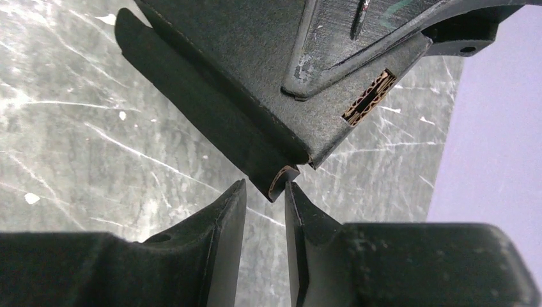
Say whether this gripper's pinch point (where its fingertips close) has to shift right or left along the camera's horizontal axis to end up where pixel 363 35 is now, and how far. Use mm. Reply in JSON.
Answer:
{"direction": "right", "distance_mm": 43}

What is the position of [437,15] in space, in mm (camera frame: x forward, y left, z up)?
(116, -68, 58)

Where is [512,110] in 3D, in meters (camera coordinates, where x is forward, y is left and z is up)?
(0.479, -0.413, 0.072)

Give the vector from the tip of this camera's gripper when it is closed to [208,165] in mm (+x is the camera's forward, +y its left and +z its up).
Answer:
(176, 73, 3)

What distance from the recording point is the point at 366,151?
1.482 feet

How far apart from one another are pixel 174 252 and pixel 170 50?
0.379 feet

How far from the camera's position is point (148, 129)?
28.7 centimetres

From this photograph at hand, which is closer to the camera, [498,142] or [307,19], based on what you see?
[307,19]

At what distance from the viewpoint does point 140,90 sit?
27.7 cm

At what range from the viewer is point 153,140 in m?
0.291

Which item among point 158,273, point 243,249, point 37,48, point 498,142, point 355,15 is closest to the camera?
point 158,273

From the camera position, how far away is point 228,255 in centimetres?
10.0

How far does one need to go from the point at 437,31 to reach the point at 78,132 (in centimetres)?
29.8

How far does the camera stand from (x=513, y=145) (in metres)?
0.472

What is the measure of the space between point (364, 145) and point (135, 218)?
1.118 feet

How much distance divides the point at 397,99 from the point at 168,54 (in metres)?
0.423

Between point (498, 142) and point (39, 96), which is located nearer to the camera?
point (39, 96)

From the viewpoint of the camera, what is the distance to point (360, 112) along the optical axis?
0.408 ft

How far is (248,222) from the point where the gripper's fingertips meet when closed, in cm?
22.9

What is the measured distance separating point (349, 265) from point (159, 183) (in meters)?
0.299

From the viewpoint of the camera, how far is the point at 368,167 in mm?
460

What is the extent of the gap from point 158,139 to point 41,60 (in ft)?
0.379

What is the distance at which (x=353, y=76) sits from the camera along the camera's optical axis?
0.405ft

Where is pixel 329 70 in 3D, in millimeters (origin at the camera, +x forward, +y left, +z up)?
(119, -23, 35)

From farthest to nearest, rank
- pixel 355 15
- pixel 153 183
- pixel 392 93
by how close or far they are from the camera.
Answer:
pixel 392 93 → pixel 153 183 → pixel 355 15

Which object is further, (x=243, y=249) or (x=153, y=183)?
(x=243, y=249)

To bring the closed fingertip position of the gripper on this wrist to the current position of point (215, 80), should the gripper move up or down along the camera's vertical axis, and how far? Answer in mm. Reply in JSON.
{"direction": "up", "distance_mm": 52}
